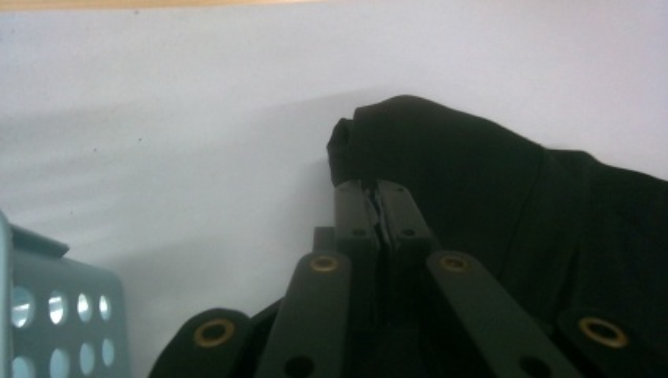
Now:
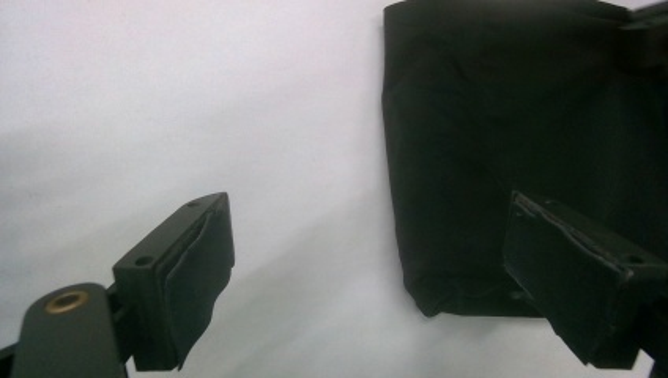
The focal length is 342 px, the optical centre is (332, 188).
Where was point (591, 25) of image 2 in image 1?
out of view
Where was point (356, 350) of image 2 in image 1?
out of view
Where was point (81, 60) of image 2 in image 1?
[242, 155]
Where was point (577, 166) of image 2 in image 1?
out of view
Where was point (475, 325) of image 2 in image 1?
out of view
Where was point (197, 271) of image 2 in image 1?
on the gripper
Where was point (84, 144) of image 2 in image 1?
[241, 262]
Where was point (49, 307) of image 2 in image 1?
on the gripper
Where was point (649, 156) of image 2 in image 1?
out of view
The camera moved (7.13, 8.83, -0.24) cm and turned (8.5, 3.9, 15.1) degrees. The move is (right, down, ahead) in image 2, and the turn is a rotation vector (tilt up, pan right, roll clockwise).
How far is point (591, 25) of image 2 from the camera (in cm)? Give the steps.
In image 1: out of view, so can't triangulate
Depth by eye ~ 23.3 cm
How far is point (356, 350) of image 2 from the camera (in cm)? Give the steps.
In image 1: out of view, so can't triangulate
Depth by eye ~ 12.7 cm
